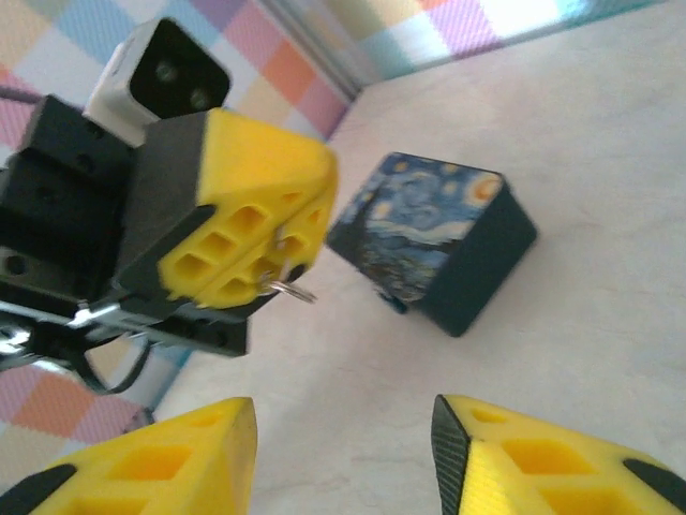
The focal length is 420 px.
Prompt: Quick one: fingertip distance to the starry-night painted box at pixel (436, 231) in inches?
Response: 10.9 in

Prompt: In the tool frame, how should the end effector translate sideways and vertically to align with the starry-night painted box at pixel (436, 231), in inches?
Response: right by 3.1 in and down by 2.4 in

